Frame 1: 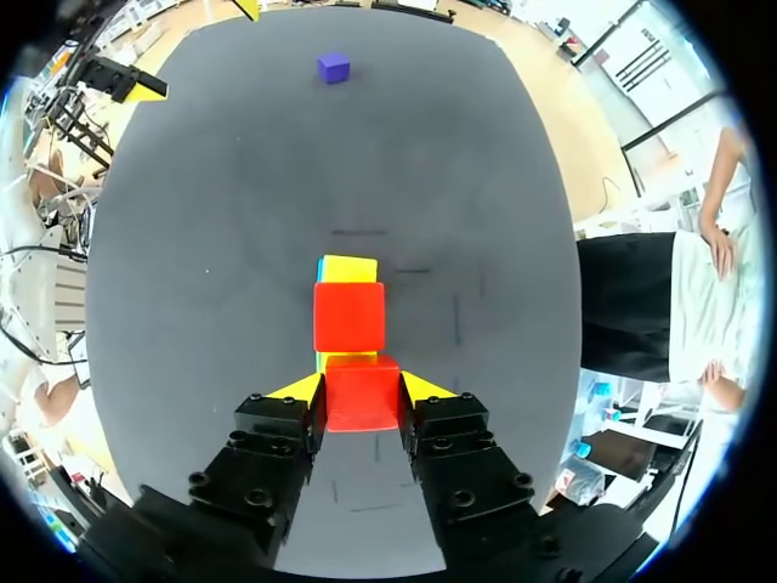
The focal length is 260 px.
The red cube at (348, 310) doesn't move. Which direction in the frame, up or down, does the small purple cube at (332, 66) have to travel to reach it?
Down
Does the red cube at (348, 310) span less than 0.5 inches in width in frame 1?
No
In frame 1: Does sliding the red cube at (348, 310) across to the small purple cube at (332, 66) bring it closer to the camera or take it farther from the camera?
Farther
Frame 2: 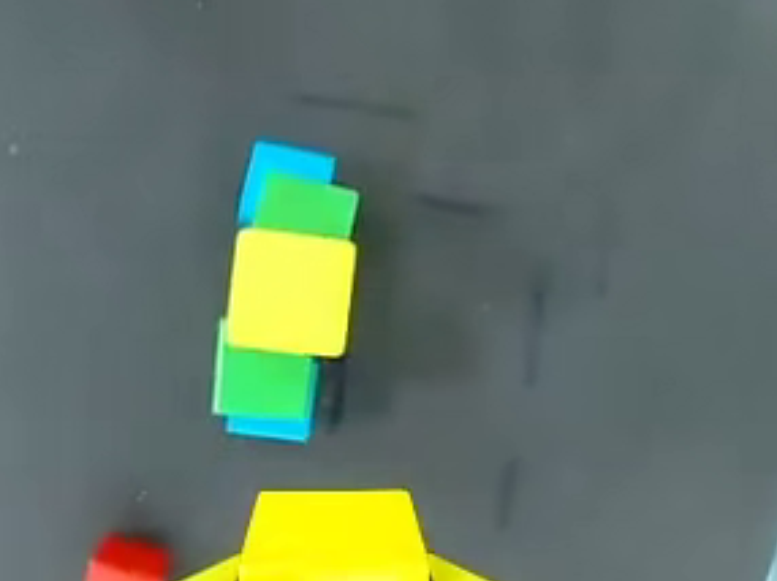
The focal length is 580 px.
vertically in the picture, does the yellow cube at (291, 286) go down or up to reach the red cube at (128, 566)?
Down
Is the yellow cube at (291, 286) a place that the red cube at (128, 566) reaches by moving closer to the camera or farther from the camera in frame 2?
Closer
